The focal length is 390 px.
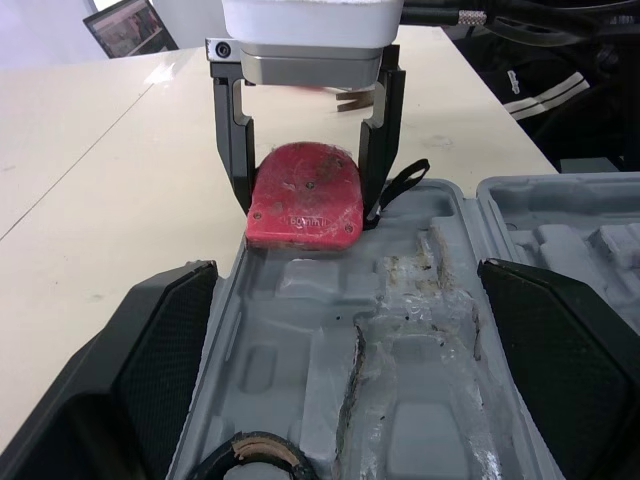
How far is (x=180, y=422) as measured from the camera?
0.247ft

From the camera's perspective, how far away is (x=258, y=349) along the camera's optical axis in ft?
0.581

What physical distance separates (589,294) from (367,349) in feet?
0.366

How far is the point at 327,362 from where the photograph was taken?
0.160 meters

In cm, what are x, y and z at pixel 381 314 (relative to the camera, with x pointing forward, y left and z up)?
(18.4, -3.0, -3.5)

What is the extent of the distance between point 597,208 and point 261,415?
0.696ft

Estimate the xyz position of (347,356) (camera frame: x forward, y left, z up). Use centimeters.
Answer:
(16.0, -1.2, -4.7)

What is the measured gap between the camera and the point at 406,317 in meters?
0.182

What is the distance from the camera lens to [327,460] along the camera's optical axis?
130 millimetres

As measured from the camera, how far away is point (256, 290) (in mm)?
199

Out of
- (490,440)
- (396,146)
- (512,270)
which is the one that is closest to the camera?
(512,270)

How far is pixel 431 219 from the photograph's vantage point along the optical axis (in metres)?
0.212

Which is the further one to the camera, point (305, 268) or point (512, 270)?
point (305, 268)

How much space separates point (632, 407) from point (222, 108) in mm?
169

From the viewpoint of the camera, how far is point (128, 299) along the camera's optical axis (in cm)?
7.0

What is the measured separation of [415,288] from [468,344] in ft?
0.122

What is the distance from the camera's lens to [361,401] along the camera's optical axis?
156mm

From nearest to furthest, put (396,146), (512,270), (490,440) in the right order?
(512,270) < (490,440) < (396,146)

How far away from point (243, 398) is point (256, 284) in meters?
0.060

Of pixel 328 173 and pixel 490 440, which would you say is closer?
pixel 490 440

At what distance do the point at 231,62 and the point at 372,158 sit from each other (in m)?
0.075

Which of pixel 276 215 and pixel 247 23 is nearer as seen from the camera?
pixel 247 23

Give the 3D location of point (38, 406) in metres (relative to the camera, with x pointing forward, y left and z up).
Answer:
(0.054, 0.039, -0.023)
